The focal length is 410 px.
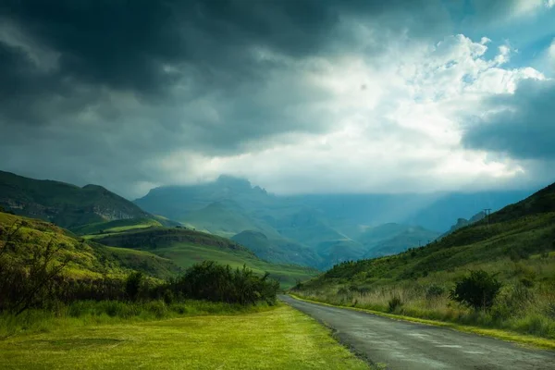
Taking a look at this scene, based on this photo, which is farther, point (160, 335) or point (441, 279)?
point (441, 279)

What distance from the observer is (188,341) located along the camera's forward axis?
1588 centimetres

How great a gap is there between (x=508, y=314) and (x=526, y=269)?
90.8ft

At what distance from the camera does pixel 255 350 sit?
46.2ft

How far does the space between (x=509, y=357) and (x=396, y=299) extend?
27.1m

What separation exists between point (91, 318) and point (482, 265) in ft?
191

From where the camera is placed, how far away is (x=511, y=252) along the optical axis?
68688 mm

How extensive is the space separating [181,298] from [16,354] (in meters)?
27.8

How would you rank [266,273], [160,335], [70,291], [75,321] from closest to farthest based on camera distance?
[160,335] < [75,321] < [70,291] < [266,273]

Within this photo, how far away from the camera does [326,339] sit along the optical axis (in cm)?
1814

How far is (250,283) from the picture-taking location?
49.4m

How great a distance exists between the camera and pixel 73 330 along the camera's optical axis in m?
18.9

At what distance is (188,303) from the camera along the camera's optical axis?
118 ft

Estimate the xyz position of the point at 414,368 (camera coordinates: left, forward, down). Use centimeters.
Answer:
(-375, 1132, 501)

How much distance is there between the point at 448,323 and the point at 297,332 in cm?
1165

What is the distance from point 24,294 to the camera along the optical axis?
19281 millimetres

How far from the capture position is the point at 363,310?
147 ft

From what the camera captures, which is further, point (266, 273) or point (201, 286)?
point (266, 273)

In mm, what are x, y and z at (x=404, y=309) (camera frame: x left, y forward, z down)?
(-10968, 35750, 10728)

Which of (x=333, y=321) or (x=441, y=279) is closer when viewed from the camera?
(x=333, y=321)

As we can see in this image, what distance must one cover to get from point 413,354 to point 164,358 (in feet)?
26.3

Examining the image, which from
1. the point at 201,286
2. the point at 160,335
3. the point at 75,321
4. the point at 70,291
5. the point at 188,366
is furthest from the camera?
the point at 201,286

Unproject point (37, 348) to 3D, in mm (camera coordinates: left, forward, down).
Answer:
(7667, 13242, 5215)
